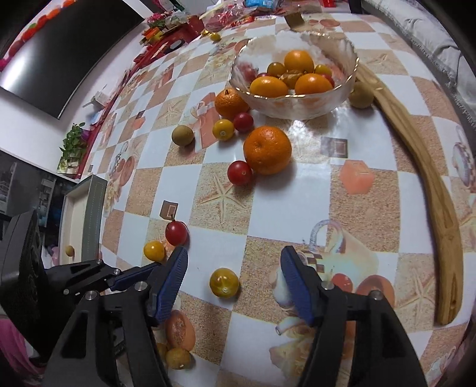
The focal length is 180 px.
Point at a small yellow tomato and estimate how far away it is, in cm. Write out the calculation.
Pixel: (223, 281)
Edge pixels: (209, 280), (239, 285)
Apparent span = √((239 - 209)² + (285 - 280)²) = 30 px
Real span ≈ 2.3 cm
Distance = focal length × real span / apparent span = 180 × 2.3 / 30 = 13.8 cm
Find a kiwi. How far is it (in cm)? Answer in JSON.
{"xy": [182, 135], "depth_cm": 18.8}
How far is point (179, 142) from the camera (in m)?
0.195
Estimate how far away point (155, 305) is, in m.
0.063
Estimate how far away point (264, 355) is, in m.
0.110
